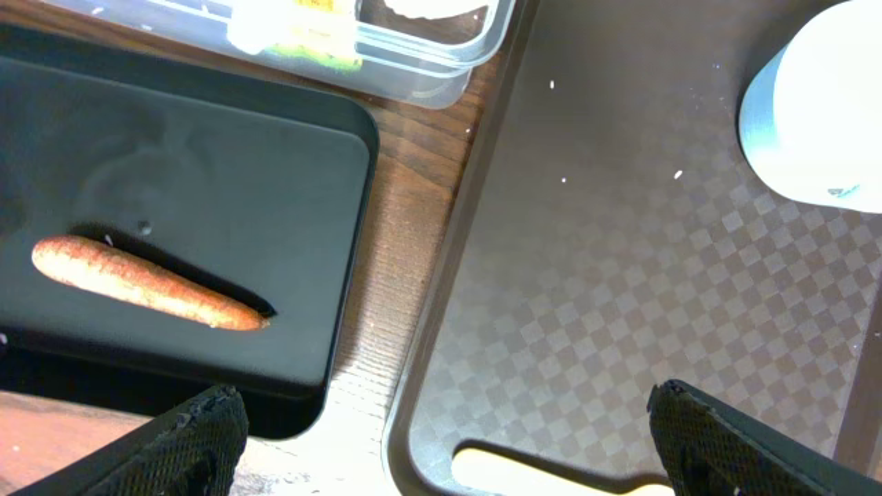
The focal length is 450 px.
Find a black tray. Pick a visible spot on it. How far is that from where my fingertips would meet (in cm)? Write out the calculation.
Where the fingertips would meet: at (439, 407), depth: about 9.5 cm
Black tray: at (210, 153), depth: about 27.5 cm
Forward = object depth - fingertip depth = 27.5 - 9.5 = 18.0 cm
Right of the fingertips: about -14.4 cm
Down from the fingertips: about -9.3 cm
Total distance = sqrt(forward^2 + right^2 + down^2) = sqrt(18.0^2 + (-14.4)^2 + (-9.3)^2) = 24.9 cm
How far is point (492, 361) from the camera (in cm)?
28.1
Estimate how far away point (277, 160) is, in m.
0.277
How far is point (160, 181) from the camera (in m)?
0.273
